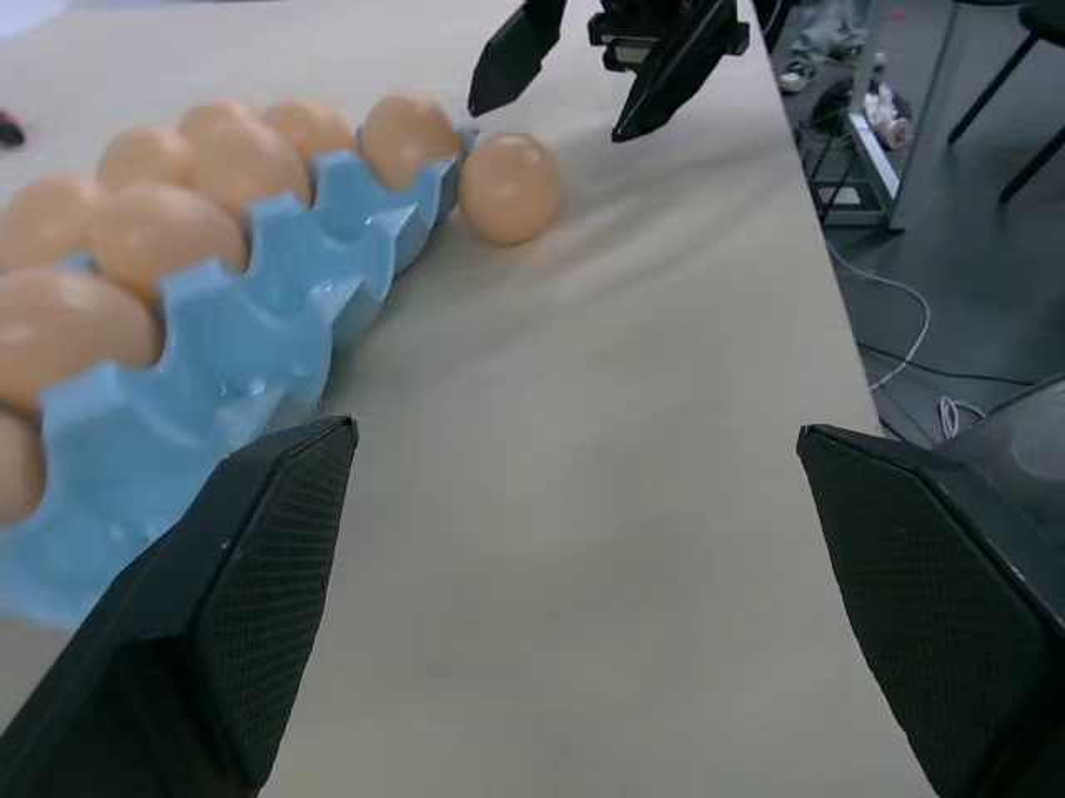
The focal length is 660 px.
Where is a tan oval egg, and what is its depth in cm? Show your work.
Location: (511, 190)
Opposite edges: (511, 135), (511, 245)
Size in pixels = 245 − 135 = 110 px
True size ≈ 4.3 cm
Depth = focal length × true size / size in pixels = 660 × 4.3 / 110 = 25.8 cm
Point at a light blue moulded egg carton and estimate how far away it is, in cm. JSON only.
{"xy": [135, 439], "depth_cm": 15.2}
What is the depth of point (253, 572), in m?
0.07
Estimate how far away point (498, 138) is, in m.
0.26
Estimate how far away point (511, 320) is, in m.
0.24
